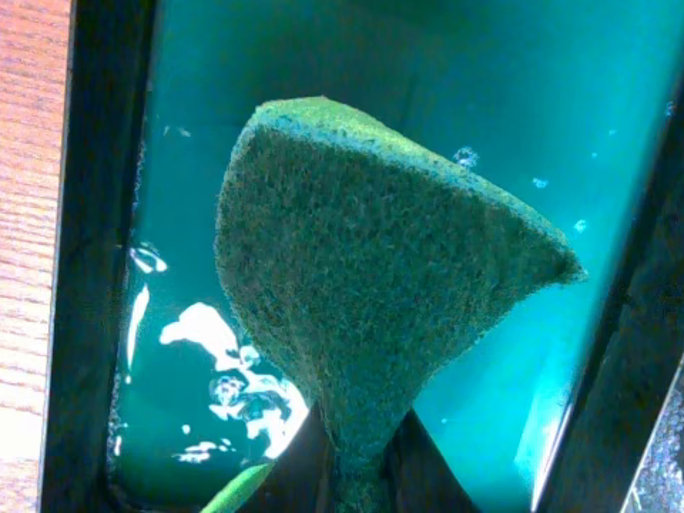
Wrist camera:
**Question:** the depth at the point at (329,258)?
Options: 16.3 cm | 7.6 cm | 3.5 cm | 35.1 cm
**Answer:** 7.6 cm

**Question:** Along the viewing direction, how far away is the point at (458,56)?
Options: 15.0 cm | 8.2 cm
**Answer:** 15.0 cm

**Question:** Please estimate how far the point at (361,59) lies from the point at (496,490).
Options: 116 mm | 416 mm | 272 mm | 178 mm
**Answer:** 178 mm

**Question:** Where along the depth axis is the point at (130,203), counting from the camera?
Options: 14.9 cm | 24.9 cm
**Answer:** 14.9 cm

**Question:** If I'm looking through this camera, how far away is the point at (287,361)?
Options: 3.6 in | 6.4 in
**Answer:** 3.6 in

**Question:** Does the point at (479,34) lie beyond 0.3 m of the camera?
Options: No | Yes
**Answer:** No

